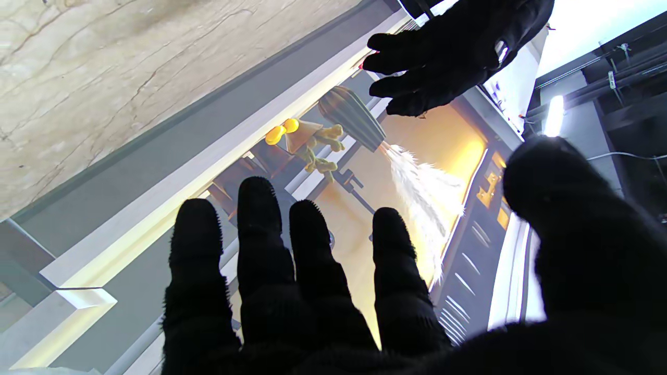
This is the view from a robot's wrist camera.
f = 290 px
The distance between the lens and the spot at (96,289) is 398 mm.
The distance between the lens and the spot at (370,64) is 295 mm.
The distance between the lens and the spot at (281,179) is 576 mm.
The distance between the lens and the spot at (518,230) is 963 mm.
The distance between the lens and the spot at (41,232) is 391 mm.
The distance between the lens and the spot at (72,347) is 368 mm.
